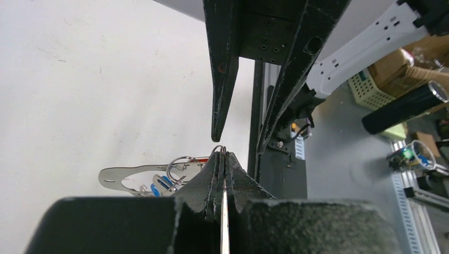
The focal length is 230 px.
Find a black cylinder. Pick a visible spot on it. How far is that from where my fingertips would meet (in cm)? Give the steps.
Where the fingertips would meet: at (225, 157), depth ≈ 14.9 cm
Black cylinder: at (428, 96), depth ≈ 60.4 cm
Ahead = object depth - fingertip depth = 60.4 - 14.9 = 45.5 cm
Right of the fingertips ≈ 53.5 cm
Down from the fingertips ≈ -10.4 cm
Distance = √(ahead² + right² + down²) = √(45.5² + 53.5² + (-10.4)²) = 71.0 cm
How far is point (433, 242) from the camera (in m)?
0.645
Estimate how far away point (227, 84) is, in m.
0.154
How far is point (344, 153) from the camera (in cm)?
66.1
